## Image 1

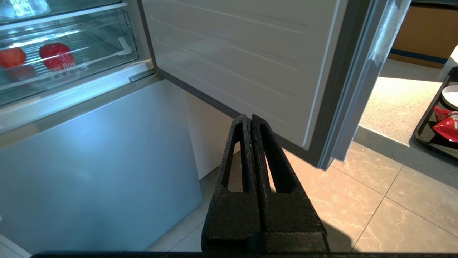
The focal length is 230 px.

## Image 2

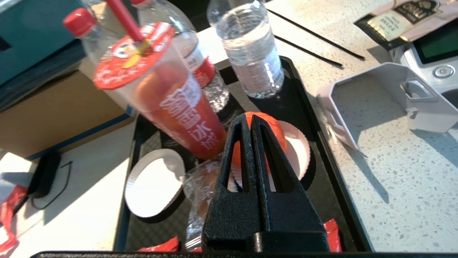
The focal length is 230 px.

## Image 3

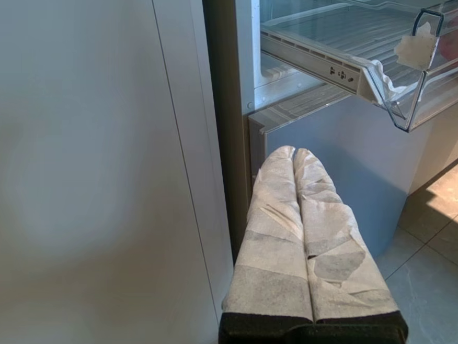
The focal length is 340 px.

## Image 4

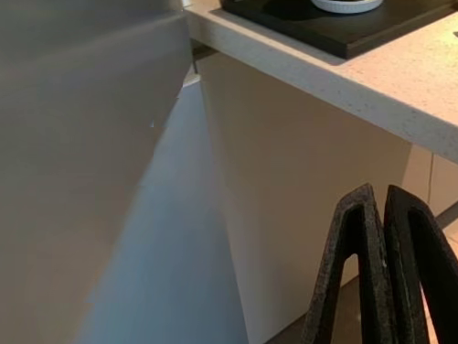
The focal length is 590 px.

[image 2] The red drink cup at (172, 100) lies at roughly 9.2 inches from the camera.
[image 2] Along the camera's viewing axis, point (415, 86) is 10.4 inches out.
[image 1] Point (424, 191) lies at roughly 49.5 inches from the camera.
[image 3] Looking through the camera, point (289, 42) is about 20.2 inches away.
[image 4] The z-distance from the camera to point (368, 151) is 46.3 inches.
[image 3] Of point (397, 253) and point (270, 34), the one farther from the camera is point (397, 253).
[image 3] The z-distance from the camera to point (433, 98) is 15.8 inches.
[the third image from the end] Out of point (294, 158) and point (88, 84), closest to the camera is point (294, 158).
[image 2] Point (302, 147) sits 11.8 inches from the camera.
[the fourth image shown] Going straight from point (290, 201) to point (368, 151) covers 8.2 inches.
